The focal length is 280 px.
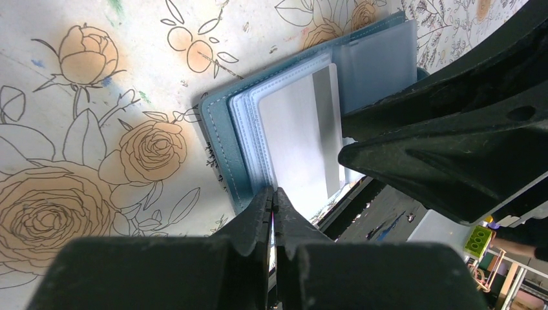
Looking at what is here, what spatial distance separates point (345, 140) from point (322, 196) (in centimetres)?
3.9

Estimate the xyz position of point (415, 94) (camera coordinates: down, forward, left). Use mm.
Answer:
(-35, 153, -78)

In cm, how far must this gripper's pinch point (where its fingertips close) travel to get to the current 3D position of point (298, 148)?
2.8

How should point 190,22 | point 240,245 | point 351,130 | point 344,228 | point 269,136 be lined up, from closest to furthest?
1. point 240,245
2. point 190,22
3. point 269,136
4. point 351,130
5. point 344,228

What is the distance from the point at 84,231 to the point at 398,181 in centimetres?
14.7

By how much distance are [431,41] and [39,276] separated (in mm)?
299

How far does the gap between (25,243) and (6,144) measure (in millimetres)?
34

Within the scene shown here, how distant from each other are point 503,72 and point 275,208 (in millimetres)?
136

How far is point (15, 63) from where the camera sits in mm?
79

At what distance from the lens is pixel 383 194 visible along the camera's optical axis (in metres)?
0.263

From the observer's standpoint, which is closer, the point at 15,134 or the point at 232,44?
the point at 15,134

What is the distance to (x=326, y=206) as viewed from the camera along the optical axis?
18.6 cm

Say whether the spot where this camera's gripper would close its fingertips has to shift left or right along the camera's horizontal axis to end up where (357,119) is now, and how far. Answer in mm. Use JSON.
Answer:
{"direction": "right", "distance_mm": 51}

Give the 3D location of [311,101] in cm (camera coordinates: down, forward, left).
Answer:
(-3.0, 14.7, -1.9)

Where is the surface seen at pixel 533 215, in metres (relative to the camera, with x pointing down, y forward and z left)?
(0.029, 0.137, -0.129)

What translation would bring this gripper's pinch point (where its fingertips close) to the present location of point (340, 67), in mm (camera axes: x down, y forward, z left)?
(-68, 3, -38)

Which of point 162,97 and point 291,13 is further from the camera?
point 291,13

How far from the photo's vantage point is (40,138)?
0.087 m

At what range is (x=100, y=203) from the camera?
0.104 meters

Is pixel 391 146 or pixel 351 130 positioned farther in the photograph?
pixel 351 130

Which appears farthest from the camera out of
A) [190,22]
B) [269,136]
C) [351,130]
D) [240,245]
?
[351,130]

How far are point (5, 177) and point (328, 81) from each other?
13.8 centimetres

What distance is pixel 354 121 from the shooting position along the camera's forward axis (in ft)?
0.551

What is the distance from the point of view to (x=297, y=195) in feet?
0.532

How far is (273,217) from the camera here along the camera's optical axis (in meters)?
0.109

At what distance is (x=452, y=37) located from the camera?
266 mm

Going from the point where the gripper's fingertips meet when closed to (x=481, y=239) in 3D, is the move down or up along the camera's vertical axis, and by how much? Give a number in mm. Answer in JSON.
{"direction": "down", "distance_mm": 160}
